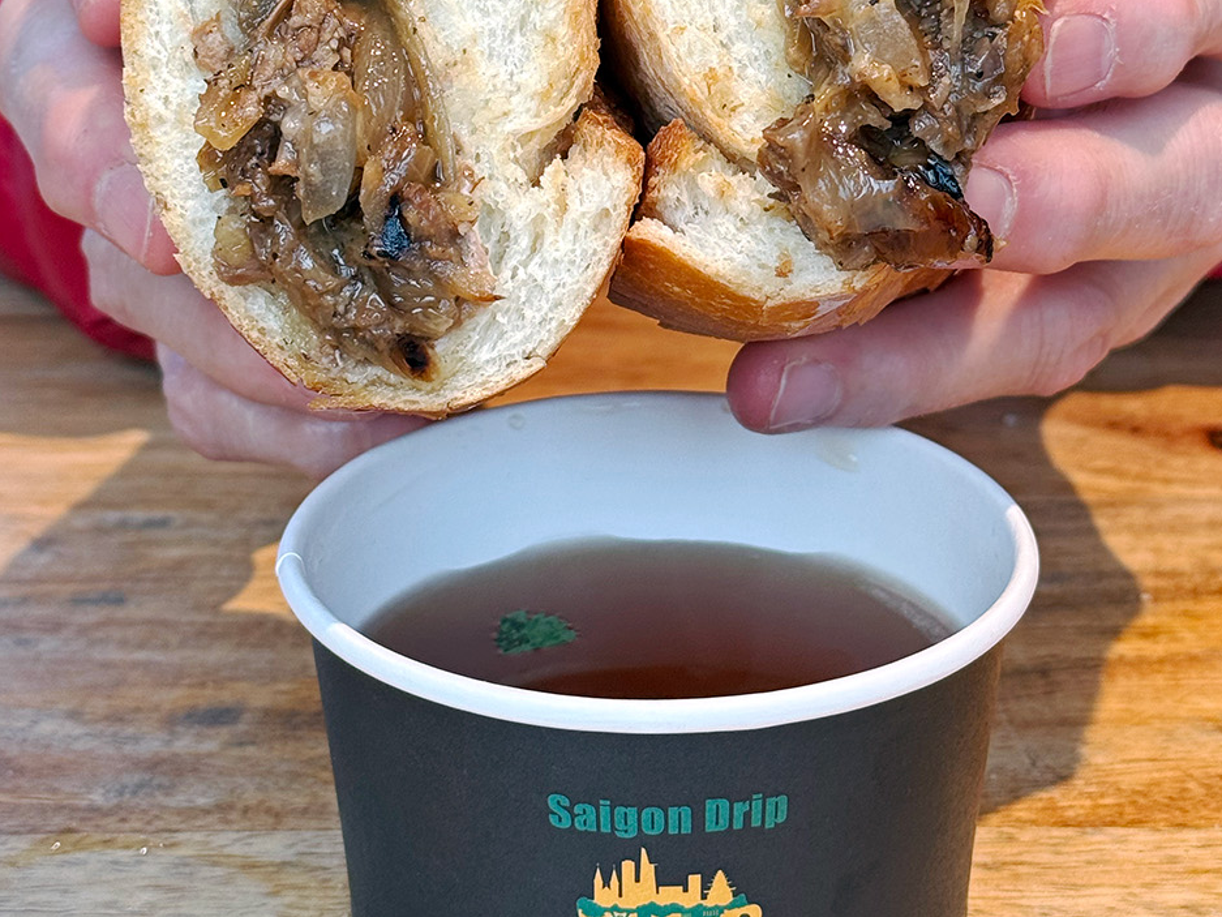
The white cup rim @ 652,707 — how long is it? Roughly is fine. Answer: Approx. 4 inches
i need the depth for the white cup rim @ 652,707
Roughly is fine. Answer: Approx. 13 inches
